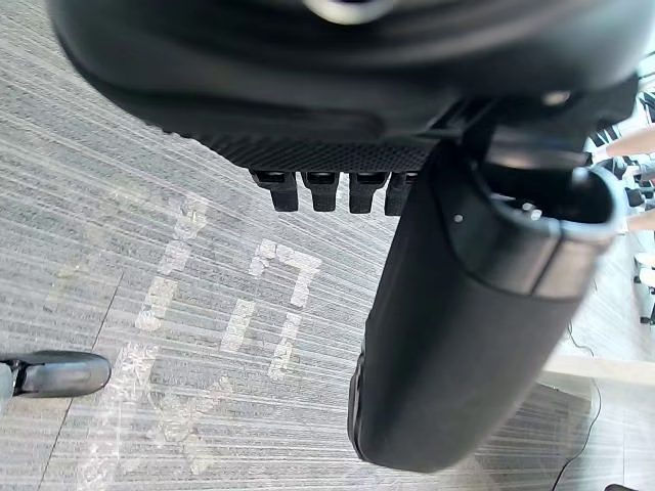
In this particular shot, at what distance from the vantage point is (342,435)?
2.491 feet

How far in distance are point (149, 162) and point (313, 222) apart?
353mm

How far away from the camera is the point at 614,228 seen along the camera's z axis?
4.5cm

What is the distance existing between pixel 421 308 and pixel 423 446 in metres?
0.039

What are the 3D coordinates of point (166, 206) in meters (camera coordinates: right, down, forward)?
(-0.320, -0.099, 0.558)

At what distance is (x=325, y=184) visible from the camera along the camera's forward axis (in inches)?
4.75

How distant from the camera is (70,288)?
470 mm

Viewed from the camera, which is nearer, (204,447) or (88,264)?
(88,264)

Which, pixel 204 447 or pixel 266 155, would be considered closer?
pixel 266 155

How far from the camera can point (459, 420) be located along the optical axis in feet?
0.210

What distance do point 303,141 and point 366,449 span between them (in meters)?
0.079

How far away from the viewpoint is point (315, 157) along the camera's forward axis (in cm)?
8.1

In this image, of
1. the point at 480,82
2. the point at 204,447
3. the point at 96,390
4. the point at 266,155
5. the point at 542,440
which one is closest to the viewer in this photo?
the point at 480,82

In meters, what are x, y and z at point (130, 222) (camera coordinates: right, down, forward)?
(-0.360, -0.065, 0.522)

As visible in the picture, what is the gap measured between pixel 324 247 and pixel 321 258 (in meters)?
0.031

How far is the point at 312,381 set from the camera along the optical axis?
724mm

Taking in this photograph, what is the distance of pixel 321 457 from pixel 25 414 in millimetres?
558

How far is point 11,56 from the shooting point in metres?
0.442

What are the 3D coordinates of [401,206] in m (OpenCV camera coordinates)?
(0.024, -0.022, 0.124)

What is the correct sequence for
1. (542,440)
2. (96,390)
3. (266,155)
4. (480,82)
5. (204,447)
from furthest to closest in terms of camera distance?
1. (542,440)
2. (204,447)
3. (96,390)
4. (266,155)
5. (480,82)

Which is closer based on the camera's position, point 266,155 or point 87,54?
point 87,54

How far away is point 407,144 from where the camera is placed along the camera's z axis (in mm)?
62

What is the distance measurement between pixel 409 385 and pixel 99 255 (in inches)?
23.39
